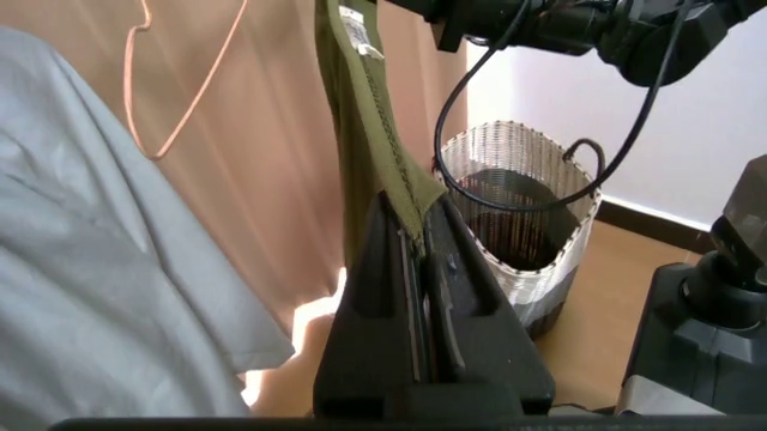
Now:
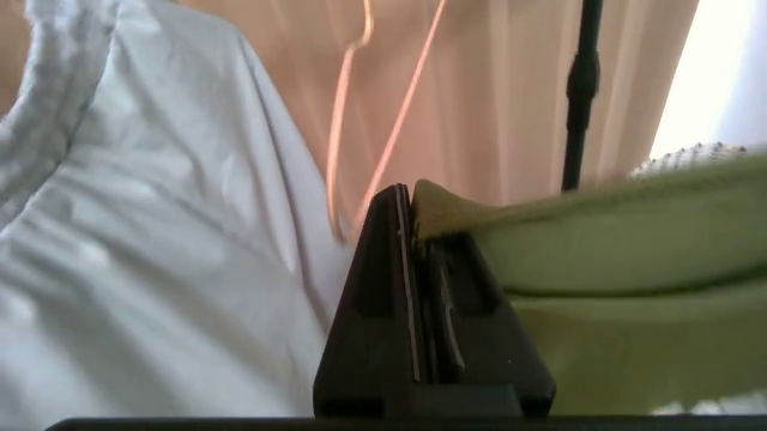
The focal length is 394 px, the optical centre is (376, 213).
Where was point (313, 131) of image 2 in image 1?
[152, 142]
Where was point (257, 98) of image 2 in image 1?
[79, 100]
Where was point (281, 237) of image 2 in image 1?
[127, 221]
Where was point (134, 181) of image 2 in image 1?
out of view
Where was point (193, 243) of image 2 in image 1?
[33, 216]
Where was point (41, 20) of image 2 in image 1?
out of view
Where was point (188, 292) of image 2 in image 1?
[35, 257]
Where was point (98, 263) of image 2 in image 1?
out of view
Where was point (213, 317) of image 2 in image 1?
[66, 281]
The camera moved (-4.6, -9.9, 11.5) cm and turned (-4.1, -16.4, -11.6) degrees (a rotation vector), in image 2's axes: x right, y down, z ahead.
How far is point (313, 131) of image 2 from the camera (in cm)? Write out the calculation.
In image 1: (152, 142)
Lens distortion: small
Without the rotation = (152, 142) rotated by (4.1, 16.4, 11.6) degrees = (299, 92)
Shift in y = 92 - 131 = -39 px
Pixels from centre = 92 - 213 = -121 px
Depth = (focal length * move down - pixels from centre * move ahead) / shift = (394 * (-9.9) - (-121) * 11.5) / (-39) = (-3900.6 - (-1391.5)) / (-39) = -2509.1 / (-39) = 64.3 cm
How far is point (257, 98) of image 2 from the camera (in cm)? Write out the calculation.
In image 1: (79, 100)
Lens distortion: small
Without the rotation = (79, 100) rotated by (4.1, 16.4, 11.6) degrees = (249, 47)
Shift in y = 47 - 98 = -51 px
Pixels from centre = 47 - 213 = -166 px
Depth = (focal length * move down - pixels from centre * move ahead) / shift = (394 * (-9.9) - (-166) * 11.5) / (-51) = (-3900.6 - (-1909)) / (-51) = -1991.6 / (-51) = 39.1 cm
